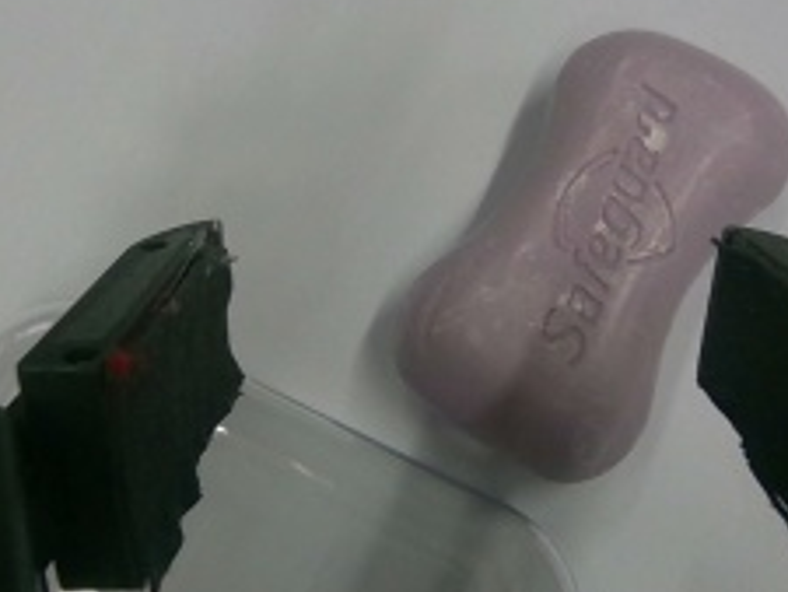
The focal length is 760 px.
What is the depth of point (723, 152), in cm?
14.6
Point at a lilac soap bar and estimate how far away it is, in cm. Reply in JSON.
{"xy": [604, 278], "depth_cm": 13.8}
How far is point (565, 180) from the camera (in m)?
0.14
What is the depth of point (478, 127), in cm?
18.2
